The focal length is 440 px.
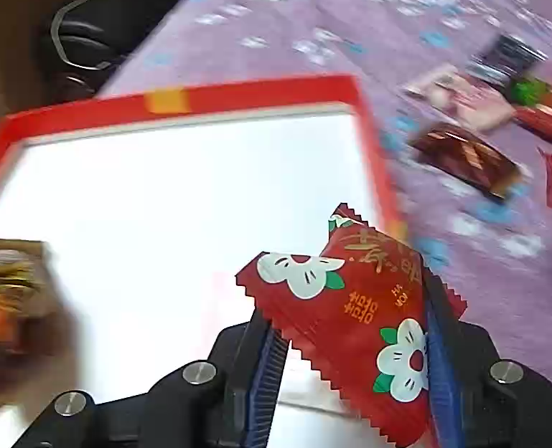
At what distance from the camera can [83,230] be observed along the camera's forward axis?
24.1 centimetres

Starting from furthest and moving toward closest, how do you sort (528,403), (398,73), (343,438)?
(398,73), (343,438), (528,403)

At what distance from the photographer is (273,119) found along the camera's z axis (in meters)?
0.288

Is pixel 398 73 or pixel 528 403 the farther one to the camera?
pixel 398 73

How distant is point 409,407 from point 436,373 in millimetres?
10

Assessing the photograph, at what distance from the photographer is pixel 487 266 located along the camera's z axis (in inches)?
8.15

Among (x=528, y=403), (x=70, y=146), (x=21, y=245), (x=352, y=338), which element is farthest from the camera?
(x=70, y=146)

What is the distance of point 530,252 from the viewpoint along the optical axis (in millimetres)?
207

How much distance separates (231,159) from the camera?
10.53 inches

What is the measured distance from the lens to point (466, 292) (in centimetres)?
19.9

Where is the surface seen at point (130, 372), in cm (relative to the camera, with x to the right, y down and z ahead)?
(-6.5, 6.6, 18.1)

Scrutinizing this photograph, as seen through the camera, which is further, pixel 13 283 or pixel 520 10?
pixel 520 10

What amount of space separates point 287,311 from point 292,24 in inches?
14.98

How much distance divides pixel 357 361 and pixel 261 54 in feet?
1.099

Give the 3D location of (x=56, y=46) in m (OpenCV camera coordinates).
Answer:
(-0.689, -0.504, 1.152)

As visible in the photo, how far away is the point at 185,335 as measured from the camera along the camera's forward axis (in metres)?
0.191

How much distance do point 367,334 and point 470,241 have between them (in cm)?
14.8

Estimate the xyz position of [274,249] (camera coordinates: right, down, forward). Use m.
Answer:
(-0.001, 0.012, 0.220)

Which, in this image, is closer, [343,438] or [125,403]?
[125,403]

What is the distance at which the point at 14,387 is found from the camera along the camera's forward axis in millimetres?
177

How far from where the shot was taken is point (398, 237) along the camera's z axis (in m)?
0.183

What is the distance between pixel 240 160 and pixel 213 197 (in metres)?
0.032

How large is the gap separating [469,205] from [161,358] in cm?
18.2
